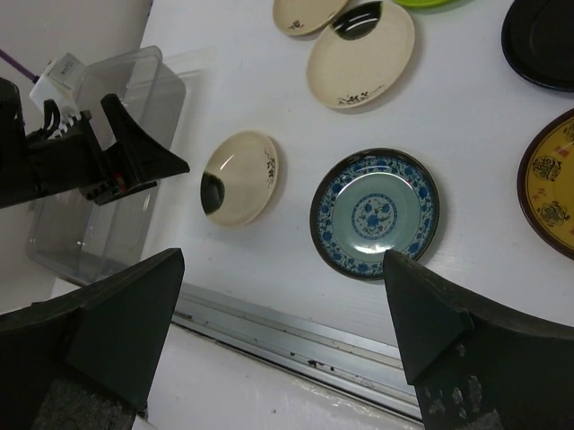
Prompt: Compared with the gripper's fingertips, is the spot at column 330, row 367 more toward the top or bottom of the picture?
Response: Bottom

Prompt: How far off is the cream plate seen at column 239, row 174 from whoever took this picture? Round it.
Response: 21 inches

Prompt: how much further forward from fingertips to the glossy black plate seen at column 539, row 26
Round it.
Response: 11 inches

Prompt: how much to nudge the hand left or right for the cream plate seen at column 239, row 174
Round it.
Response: Left: 3 inches

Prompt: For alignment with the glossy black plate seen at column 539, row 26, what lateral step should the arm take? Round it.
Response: Right: 10 inches

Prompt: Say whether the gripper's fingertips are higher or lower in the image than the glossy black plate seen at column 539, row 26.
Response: Lower

